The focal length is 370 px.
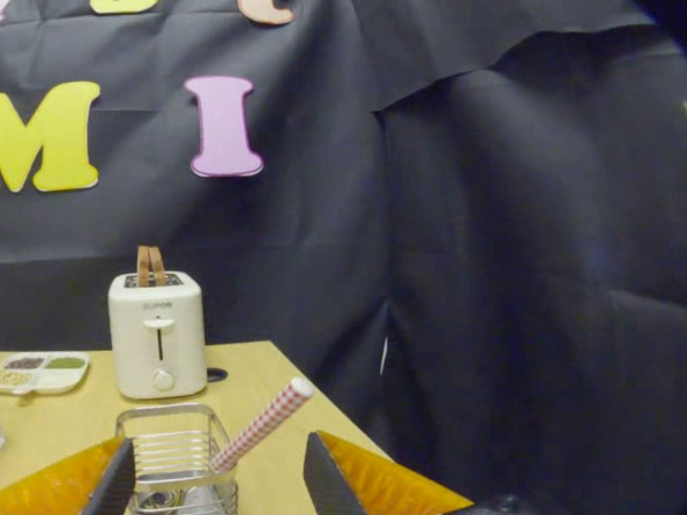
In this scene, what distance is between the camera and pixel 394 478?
104 mm

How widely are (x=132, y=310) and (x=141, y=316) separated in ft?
0.048

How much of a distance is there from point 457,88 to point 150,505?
87.5 cm

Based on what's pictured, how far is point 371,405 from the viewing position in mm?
969

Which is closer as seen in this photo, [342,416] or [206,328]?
[342,416]

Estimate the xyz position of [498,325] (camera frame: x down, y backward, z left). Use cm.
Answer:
(13.2, -65.7, -30.5)

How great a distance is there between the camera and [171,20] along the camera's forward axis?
71.7 cm

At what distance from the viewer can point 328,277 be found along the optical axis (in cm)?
90.0

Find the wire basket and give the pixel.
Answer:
(179, 484)

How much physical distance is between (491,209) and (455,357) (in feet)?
1.133

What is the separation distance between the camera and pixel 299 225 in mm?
873

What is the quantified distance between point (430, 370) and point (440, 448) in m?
0.213

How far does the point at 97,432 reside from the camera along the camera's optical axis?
27.7 cm

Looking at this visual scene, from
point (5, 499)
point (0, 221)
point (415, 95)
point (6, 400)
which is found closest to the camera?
point (5, 499)

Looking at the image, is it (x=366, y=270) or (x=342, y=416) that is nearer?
(x=342, y=416)

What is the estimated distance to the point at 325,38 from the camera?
91.8cm

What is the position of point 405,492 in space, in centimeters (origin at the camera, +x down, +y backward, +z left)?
(8.1, -9.4, -2.7)

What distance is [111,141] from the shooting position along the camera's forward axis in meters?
0.652
